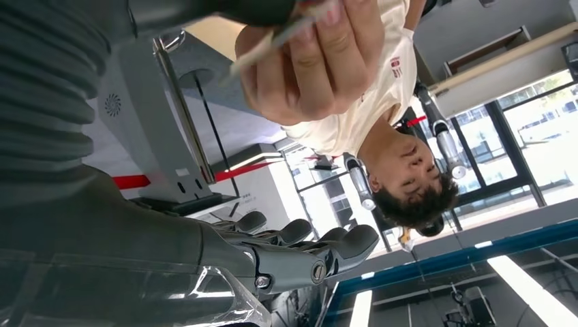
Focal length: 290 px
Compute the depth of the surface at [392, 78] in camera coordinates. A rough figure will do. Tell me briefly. 89 centimeters or so.
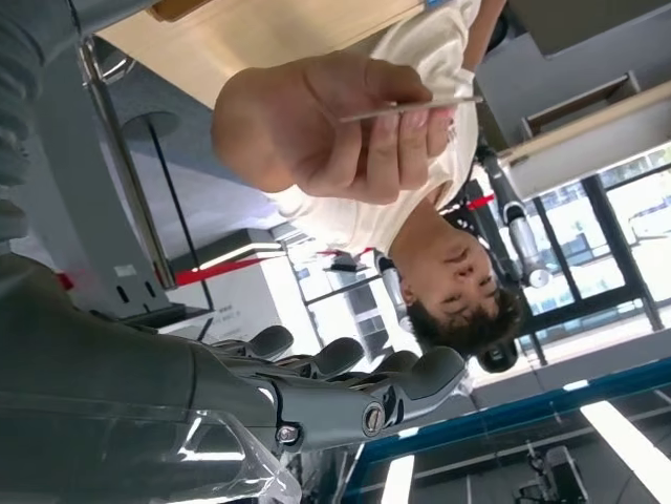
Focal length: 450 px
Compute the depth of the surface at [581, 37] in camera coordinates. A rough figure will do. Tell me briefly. 34 centimeters or so.
